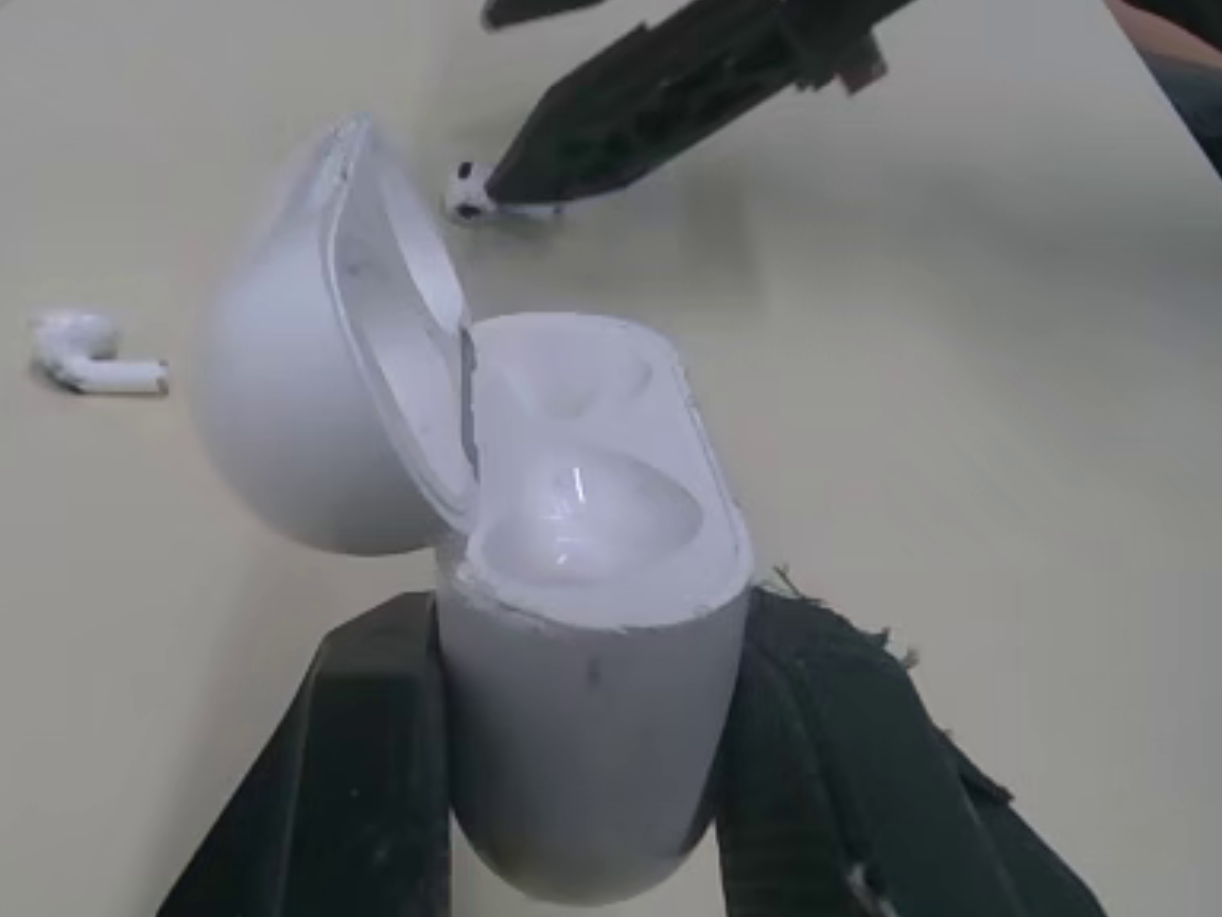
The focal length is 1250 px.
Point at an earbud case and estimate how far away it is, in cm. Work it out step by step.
Position in the image: (533, 447)
Edge pixels: (287, 177), (708, 795)
Span in pixels = sqrt((708 - 287)^2 + (795 - 177)^2) = 748 px
Real span ≈ 5.3 cm
Distance from the camera = focal length * real span / span in pixels = 1250 * 5.3 / 748 = 8.9 cm
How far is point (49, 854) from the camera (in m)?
0.17
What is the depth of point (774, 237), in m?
0.31
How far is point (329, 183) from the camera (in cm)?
8.9
